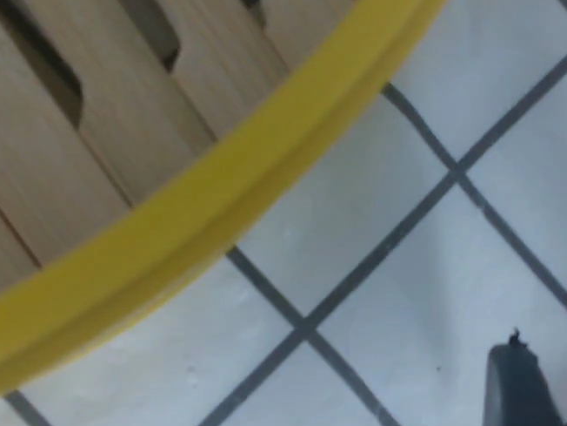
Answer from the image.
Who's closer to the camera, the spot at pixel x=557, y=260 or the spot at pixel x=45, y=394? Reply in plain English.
Between the spot at pixel x=557, y=260 and the spot at pixel x=45, y=394, the one more in the foreground is the spot at pixel x=45, y=394.

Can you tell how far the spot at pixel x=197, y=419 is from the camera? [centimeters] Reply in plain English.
The range from the camera to the spot at pixel x=197, y=419 is 13 centimetres.

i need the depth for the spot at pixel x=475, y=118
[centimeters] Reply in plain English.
The spot at pixel x=475, y=118 sits 15 centimetres from the camera.

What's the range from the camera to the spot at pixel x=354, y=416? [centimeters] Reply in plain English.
The distance from the camera to the spot at pixel x=354, y=416 is 14 centimetres.

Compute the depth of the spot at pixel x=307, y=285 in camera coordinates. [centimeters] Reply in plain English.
Measured from the camera, the spot at pixel x=307, y=285 is 14 centimetres away.

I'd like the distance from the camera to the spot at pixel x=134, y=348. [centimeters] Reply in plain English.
The distance from the camera to the spot at pixel x=134, y=348 comes out to 13 centimetres.

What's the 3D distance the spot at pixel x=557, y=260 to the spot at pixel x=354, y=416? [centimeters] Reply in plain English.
The actual distance between the spot at pixel x=557, y=260 and the spot at pixel x=354, y=416 is close to 5 centimetres.

